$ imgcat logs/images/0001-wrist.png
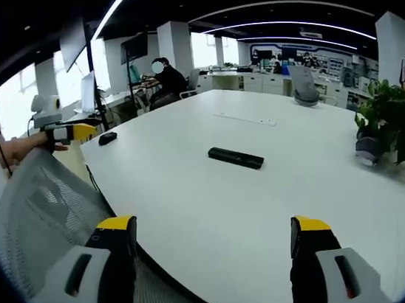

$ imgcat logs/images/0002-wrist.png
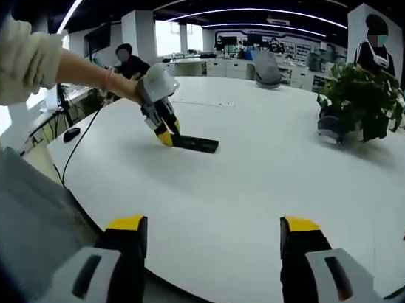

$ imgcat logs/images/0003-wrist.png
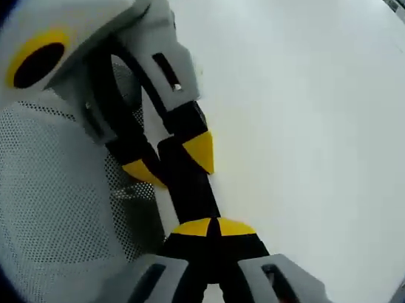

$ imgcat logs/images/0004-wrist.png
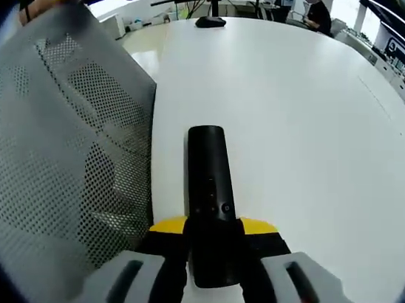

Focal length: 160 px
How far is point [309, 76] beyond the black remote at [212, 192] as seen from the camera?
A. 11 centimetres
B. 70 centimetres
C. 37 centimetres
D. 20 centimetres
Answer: A
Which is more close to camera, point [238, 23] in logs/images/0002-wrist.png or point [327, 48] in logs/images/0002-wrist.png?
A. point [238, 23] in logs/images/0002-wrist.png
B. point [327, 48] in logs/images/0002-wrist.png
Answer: B
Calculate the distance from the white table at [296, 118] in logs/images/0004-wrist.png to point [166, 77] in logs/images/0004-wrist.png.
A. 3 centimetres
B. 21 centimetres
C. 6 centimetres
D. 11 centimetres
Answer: B
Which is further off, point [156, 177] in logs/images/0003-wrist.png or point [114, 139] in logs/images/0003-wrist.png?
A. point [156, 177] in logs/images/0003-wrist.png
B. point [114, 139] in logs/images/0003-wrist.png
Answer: A
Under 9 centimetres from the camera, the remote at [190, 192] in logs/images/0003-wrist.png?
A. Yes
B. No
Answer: B
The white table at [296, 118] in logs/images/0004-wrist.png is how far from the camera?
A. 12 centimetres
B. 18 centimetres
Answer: B
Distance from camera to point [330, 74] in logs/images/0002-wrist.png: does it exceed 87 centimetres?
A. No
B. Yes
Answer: B
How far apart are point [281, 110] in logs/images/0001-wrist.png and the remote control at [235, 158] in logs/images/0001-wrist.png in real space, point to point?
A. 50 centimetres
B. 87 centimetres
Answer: A
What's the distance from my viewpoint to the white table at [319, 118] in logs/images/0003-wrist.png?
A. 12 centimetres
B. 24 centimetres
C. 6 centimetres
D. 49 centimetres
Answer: A
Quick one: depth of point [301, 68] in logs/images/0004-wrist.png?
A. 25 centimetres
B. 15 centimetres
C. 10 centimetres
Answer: A
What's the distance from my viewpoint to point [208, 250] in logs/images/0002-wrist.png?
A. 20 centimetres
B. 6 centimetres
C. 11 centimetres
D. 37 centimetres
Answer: A
